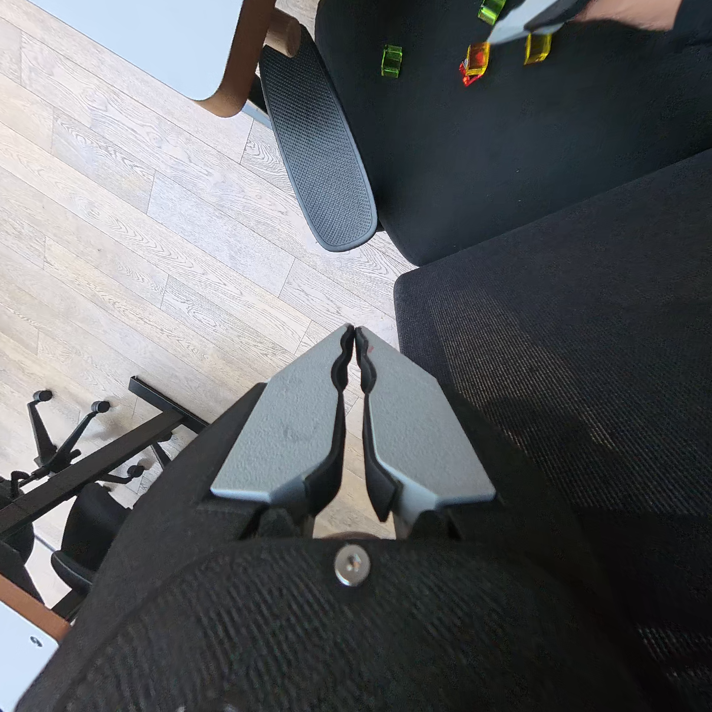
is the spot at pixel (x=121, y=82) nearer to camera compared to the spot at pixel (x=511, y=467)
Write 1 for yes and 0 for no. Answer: 0
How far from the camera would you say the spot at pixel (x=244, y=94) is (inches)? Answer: 9.7
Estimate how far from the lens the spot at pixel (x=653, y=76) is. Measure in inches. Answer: 15.0
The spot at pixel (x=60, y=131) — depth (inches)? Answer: 43.9
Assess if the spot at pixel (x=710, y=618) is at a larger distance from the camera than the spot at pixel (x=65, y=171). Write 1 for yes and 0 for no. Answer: 0
